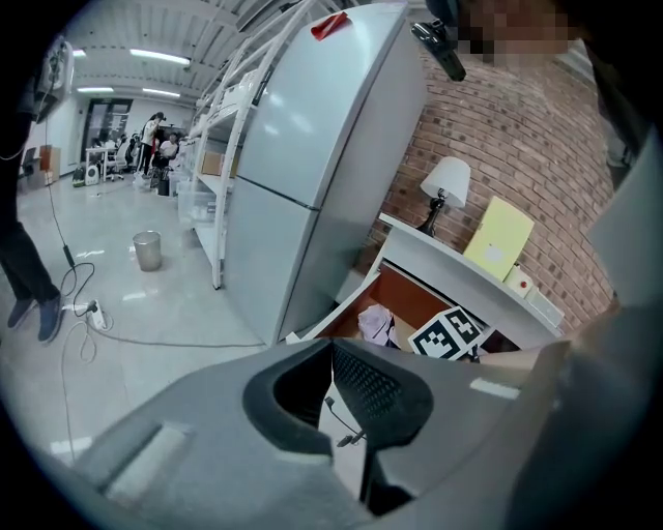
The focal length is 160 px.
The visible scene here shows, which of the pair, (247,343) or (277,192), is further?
(247,343)

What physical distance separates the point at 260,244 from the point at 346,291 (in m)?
0.642

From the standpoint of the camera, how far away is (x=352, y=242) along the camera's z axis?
2.428ft

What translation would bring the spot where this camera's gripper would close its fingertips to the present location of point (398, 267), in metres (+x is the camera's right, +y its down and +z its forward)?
(0.152, -0.043, 0.241)

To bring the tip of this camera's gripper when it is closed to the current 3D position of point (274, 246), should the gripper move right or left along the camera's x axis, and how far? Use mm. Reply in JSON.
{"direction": "left", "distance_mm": 191}

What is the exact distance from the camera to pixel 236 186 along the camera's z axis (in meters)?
0.580

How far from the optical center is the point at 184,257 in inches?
36.04

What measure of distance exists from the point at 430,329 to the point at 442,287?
0.477 ft

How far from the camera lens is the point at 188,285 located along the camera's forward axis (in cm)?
75.3

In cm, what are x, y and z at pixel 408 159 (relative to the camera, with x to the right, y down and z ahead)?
(42.6, -56.6, 71.0)

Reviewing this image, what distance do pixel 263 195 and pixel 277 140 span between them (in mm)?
185

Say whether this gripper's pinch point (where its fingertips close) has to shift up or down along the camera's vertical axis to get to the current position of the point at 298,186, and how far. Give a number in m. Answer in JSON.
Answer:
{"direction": "up", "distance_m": 0.258}

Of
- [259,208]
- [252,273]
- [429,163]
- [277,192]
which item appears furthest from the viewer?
[429,163]

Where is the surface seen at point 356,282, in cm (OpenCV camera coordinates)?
(16.2, 11.6, 95.2)

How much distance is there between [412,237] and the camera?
1.009 feet

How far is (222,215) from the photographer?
0.662 m

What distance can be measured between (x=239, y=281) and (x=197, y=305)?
32.7 centimetres

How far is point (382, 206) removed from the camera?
0.838m

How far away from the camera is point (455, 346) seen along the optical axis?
157mm

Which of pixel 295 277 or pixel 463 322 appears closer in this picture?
pixel 463 322

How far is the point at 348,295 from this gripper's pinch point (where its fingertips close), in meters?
0.905

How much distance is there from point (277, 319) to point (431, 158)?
1057mm

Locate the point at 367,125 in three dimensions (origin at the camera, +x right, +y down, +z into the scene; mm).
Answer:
(105, -395, 356)

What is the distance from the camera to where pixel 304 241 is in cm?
43.7

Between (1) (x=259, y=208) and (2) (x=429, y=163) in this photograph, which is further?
(2) (x=429, y=163)

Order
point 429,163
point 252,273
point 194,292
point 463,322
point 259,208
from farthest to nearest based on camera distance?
point 194,292, point 429,163, point 252,273, point 259,208, point 463,322

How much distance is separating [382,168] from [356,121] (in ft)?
0.955
